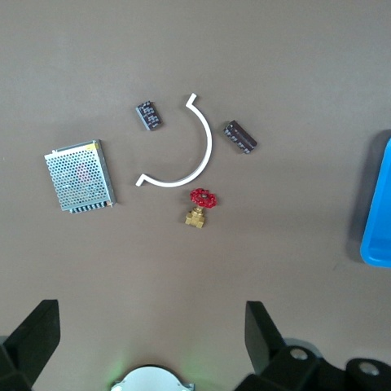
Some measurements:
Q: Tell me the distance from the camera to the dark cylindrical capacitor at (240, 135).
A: The dark cylindrical capacitor at (240, 135) sits about 58.0cm away.
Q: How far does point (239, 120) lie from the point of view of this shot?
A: The camera is 59.7cm from point (239, 120).
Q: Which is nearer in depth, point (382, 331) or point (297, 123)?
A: Point (297, 123), I think.
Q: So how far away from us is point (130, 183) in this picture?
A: It's roughly 61.8cm from the lens.
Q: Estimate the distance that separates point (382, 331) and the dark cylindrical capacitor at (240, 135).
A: About 53.0cm apart.
